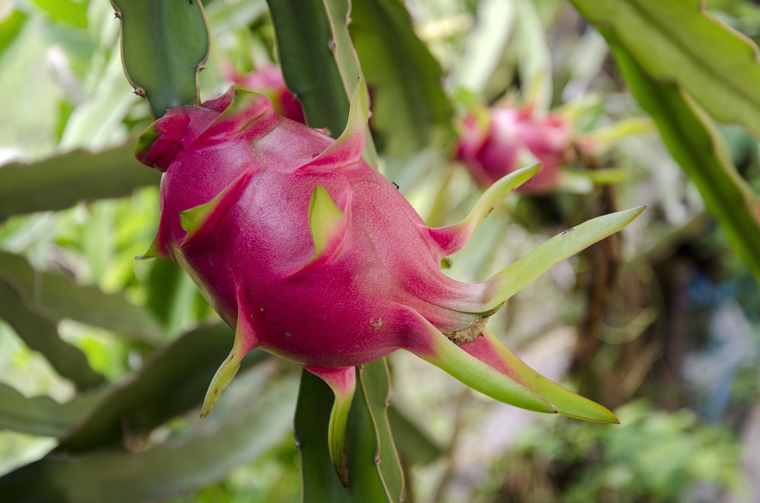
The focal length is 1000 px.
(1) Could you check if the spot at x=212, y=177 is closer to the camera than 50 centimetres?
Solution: yes
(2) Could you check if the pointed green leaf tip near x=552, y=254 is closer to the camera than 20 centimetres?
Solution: no
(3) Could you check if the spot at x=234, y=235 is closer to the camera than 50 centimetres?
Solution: yes
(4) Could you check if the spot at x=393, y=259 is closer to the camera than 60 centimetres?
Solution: yes
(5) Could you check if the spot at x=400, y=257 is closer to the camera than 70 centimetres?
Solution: yes
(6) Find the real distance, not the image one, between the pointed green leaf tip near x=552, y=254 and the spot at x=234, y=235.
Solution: approximately 9.5 centimetres
